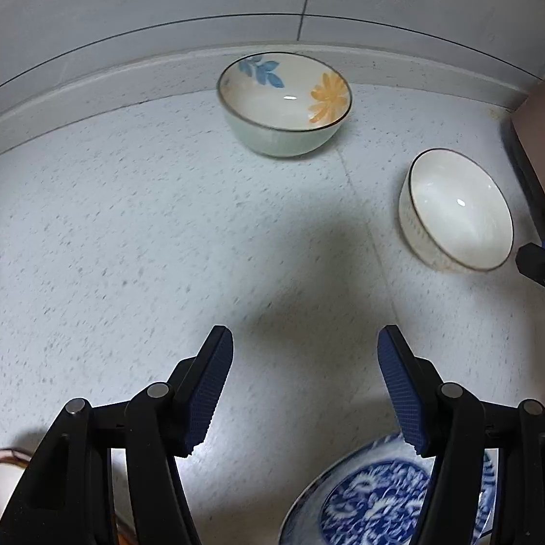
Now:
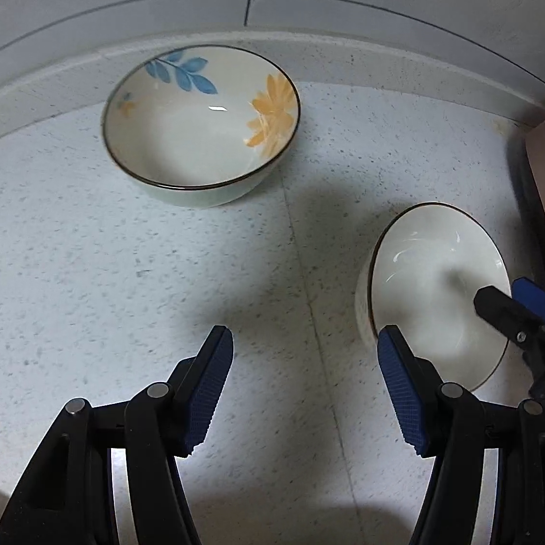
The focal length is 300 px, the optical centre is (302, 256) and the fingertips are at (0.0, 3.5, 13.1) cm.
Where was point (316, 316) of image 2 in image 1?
[372, 234]
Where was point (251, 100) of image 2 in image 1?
[310, 91]
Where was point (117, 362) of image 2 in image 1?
[219, 271]
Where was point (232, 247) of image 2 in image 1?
[307, 186]
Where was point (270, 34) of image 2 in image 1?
[316, 47]
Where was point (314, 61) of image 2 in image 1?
[348, 67]
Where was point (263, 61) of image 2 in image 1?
[318, 63]
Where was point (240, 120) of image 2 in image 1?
[303, 106]
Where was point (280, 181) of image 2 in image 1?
[335, 146]
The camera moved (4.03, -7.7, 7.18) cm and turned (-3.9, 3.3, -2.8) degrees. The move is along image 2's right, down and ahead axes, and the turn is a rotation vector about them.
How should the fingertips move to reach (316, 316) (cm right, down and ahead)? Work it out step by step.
Match in image 1: (372, 234)
Lens distortion: small
Without the rotation = (372, 234) rotated by (3.9, -3.3, 2.8) degrees = (356, 217)
Shift in y = 217 - 316 = -99 px
Pixels from centre = 217 - 256 = -39 px
Depth = (focal length × move down - pixels from centre × move ahead) / shift = (300 × (-7.7) - (-39) × 7.18) / (-99) = (-2310 - (-280.02)) / (-99) = -2029.98 / (-99) = 20.5 cm
Right of the camera = (x - centre x) × depth / focal length = (316 - 302) × 20.5 / 300 = 1.0 cm
Down from the camera = (y - centre y) × depth / focal length = (316 - 256) × 20.5 / 300 = 4.1 cm
From the fingertips = (right, down, depth) - fingertips = (1.0, 4.1, 20.5) - (0.0, 3.5, 13.1) = (1.0, 0.6, 7.4) cm
Is that point where the fingertips would close? no
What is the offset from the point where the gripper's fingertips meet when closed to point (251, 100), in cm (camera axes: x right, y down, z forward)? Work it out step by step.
Match in image 1: (310, 91)
Lens distortion: too large to triangulate
Depth by eye ≈ 19.9 cm
Right of the camera ≈ -3.8 cm
Down from the camera ≈ -11.6 cm
From the fingertips = (right, down, depth) - fingertips = (-3.8, -11.6, 19.9) - (0.0, 3.5, 13.1) = (-3.8, -15.1, 6.8) cm
Is that point where the fingertips would close? no
